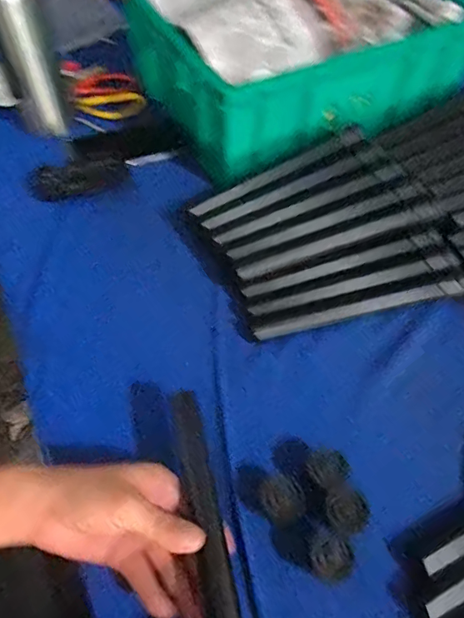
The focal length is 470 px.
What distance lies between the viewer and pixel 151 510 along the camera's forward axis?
32.9cm

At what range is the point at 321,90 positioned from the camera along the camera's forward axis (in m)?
0.56

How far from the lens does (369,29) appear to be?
61.0 cm

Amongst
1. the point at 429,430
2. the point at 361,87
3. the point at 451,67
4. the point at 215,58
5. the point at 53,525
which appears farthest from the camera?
the point at 451,67

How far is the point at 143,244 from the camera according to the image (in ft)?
1.79

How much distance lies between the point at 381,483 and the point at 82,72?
709mm

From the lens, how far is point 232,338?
48.4 cm

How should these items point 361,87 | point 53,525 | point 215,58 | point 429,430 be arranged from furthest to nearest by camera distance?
point 361,87 > point 215,58 > point 429,430 > point 53,525

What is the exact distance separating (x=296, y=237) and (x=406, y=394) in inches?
8.02

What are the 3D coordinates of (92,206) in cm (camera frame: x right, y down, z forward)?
(-17.4, -12.8, 59.1)

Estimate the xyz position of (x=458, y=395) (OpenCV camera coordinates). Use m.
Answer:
(0.223, 0.085, 0.457)

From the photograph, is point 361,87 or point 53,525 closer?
point 53,525

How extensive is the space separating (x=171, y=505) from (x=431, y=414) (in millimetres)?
260

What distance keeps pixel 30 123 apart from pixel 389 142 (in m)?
0.48

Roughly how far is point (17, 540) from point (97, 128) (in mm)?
541

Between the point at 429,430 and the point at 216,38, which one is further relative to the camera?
the point at 216,38

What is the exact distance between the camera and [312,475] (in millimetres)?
384

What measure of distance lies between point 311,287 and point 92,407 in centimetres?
25.8

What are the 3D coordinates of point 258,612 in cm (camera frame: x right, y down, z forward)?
(2.0, 22.7, 34.7)

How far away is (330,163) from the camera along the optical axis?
22.59 inches

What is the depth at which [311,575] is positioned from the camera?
14.05 inches

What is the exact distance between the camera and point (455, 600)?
1.155ft
